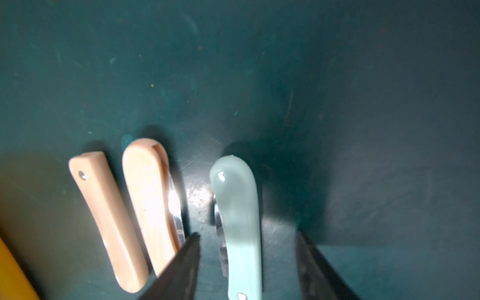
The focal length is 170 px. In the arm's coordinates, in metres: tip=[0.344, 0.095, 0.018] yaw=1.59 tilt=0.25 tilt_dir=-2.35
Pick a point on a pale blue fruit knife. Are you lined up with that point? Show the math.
Pale blue fruit knife: pixel (233, 197)
Where the gripper would land: (241, 244)
Offset right in the picture ≈ -0.003 m
Offset up in the picture ≈ 0.031 m
Picture right, in the arm's axes = (cos(yaw), sin(yaw)) = (cos(1.59), sin(1.59)) = (-0.019, 1.000)
Picture up, in the arm's axes = (-sin(yaw), cos(yaw)) = (-1.000, -0.019)
Move = offset right × picture right + offset up × picture up = -0.003 × (-0.019, 1.000) + 0.031 × (-1.000, -0.019) = (-0.031, -0.004) m
New position = tip + move = (0.344, 0.095) + (-0.031, -0.004) = (0.313, 0.091) m
Distance to move = √((-0.031)² + (-0.004)²) = 0.031 m
Lined up (within 0.02 m)? 0.031 ≥ 0.02, so no
